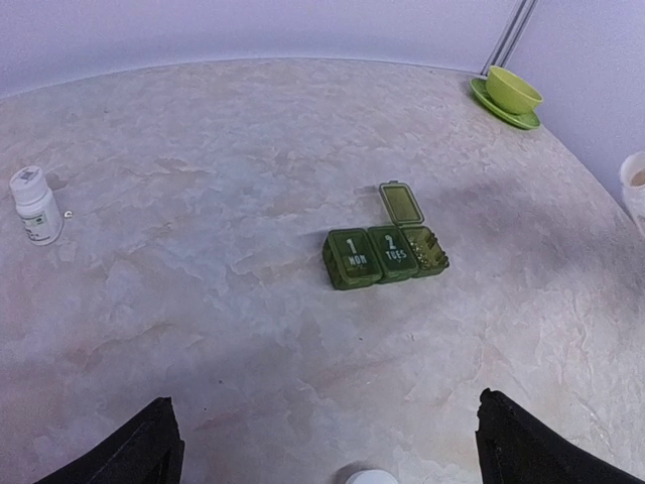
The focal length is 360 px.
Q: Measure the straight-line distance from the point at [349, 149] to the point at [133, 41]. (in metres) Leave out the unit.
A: 0.32
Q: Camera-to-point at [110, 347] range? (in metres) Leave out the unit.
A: 0.17
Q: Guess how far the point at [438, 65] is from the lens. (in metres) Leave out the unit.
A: 0.65
